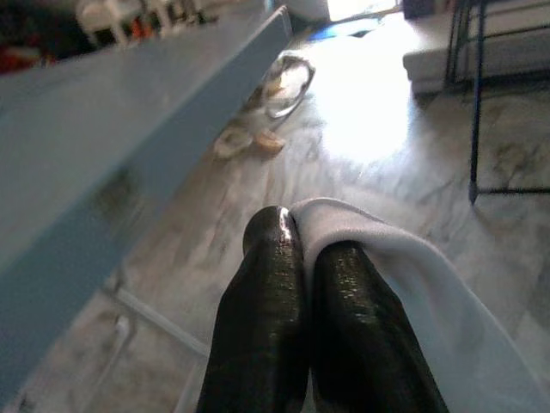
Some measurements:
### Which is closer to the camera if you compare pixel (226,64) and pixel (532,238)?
pixel (226,64)

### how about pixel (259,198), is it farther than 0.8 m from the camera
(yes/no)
yes

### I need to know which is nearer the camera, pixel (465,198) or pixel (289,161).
pixel (465,198)

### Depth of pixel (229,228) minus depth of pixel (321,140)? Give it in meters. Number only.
-0.30

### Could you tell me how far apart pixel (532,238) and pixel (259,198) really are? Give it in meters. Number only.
0.83

